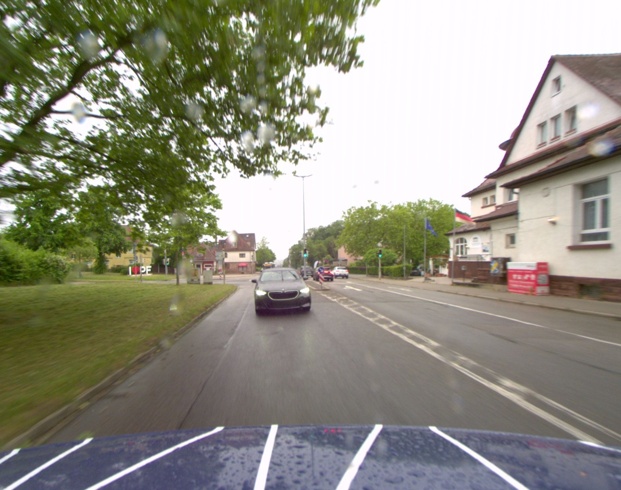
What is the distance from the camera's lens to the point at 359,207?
45426 mm

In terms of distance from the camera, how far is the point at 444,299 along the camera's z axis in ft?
46.2

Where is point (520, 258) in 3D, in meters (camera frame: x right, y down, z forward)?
(10.31, 0.80, 16.80)

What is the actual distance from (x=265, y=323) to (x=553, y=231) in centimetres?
1315

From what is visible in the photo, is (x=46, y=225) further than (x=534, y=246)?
Yes

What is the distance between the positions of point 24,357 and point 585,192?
18.5 metres

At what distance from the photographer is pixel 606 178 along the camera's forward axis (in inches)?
493

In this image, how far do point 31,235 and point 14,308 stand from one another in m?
25.8

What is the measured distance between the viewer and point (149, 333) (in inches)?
265

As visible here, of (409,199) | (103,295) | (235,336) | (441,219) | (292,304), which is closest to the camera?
(235,336)

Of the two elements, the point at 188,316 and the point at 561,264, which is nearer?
the point at 188,316

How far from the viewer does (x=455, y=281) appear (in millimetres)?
24684

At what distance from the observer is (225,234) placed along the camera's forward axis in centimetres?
2199

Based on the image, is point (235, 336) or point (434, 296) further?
point (434, 296)

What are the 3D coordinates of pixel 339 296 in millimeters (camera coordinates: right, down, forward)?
(1264, 2562, 15089)

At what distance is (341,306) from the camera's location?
11.9 metres

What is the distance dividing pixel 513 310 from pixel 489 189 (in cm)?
2275

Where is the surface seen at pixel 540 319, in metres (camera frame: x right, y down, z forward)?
(6.28, 2.13, 9.24)

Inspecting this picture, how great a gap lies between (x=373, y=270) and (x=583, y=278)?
2919cm

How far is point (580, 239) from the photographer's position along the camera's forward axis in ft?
44.6

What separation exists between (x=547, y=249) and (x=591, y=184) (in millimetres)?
2860

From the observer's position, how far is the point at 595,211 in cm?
1343

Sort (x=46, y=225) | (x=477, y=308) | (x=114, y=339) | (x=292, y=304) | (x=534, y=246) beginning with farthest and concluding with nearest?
(x=46, y=225), (x=534, y=246), (x=477, y=308), (x=292, y=304), (x=114, y=339)
